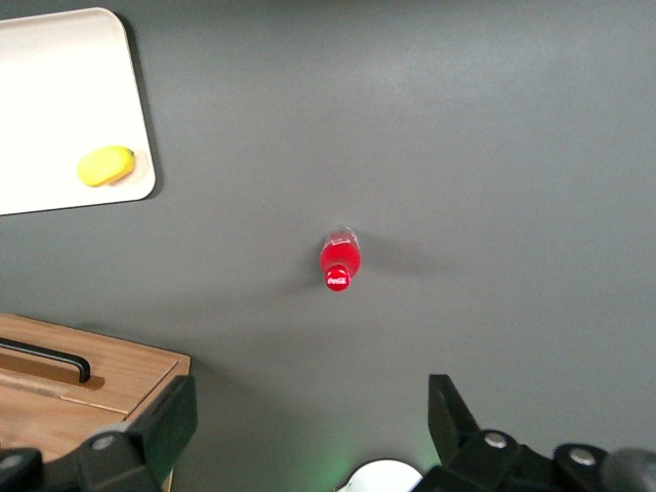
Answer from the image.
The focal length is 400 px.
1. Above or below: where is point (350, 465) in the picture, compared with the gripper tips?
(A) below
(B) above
A
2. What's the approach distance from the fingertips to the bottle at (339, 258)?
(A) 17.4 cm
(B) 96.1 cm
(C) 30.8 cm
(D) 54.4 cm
C
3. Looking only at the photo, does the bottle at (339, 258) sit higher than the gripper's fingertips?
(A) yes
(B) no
A
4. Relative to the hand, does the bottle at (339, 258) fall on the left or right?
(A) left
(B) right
B
